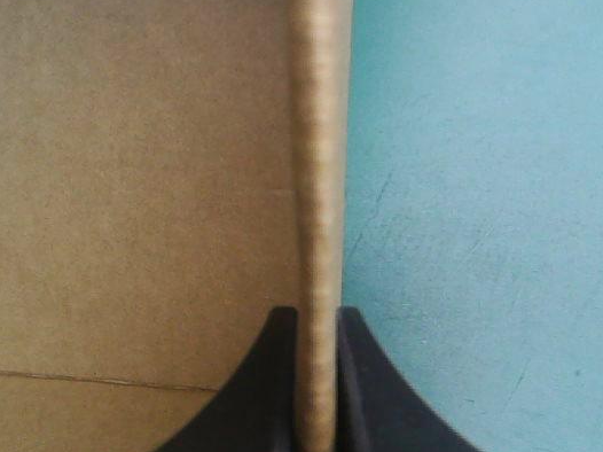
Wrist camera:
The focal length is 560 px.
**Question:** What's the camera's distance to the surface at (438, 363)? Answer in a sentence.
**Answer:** Seen from the camera, the surface at (438, 363) lies at a depth of 15.9 inches.

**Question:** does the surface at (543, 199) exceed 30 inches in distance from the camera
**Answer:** no

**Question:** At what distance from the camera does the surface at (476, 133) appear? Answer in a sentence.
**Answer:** From the look of it, the surface at (476, 133) is 17.5 inches from the camera.

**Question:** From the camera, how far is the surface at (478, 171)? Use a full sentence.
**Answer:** The camera's distance to the surface at (478, 171) comes out to 17.2 inches.

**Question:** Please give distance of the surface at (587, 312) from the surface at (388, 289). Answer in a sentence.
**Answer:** The direct distance between the surface at (587, 312) and the surface at (388, 289) works out to 5.4 inches.

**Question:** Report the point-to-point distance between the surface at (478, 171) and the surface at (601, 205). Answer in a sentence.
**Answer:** The straight-line distance between the surface at (478, 171) and the surface at (601, 205) is 3.5 inches.

